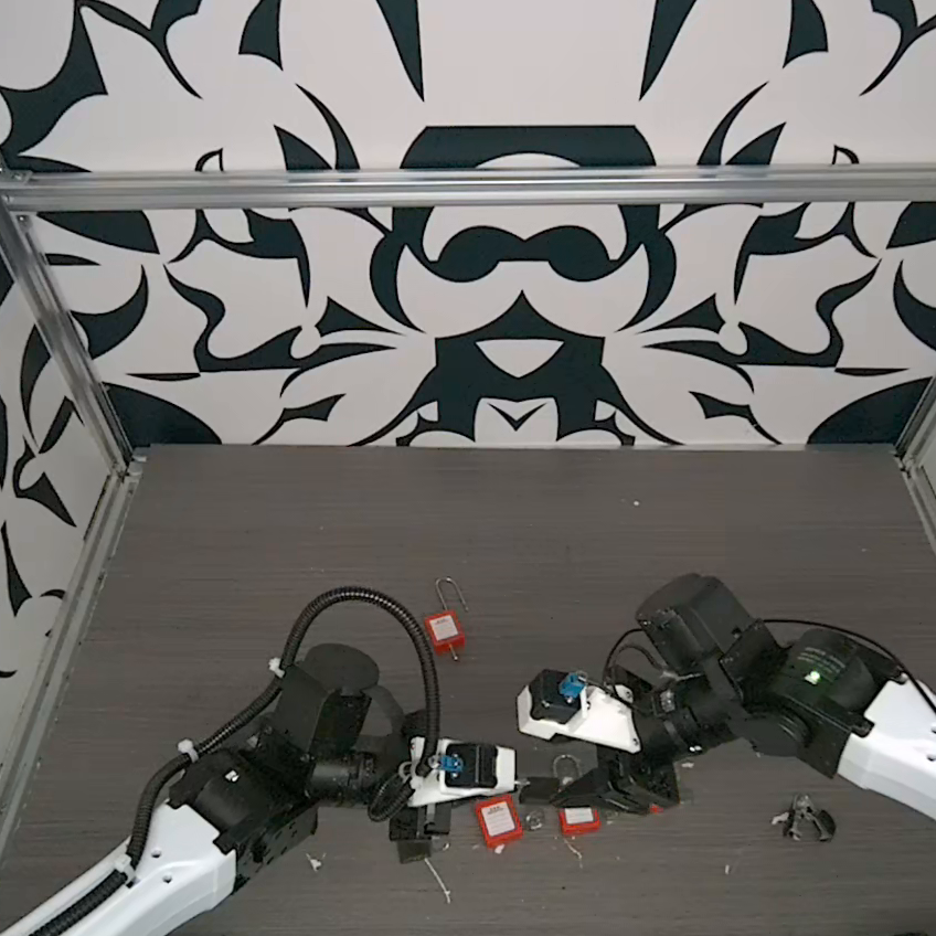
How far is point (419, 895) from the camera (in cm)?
84.4
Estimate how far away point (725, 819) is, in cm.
89.3
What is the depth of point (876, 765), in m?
0.503
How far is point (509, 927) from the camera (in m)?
0.824
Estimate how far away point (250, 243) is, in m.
1.033
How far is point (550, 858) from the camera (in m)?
0.870
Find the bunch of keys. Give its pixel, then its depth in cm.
(801, 812), 88.5 cm
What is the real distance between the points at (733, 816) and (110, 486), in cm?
99.2
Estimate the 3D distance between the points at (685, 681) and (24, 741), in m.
0.803
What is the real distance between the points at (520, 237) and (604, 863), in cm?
73.7
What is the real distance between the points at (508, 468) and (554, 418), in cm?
10.2
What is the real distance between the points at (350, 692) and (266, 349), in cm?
68.8
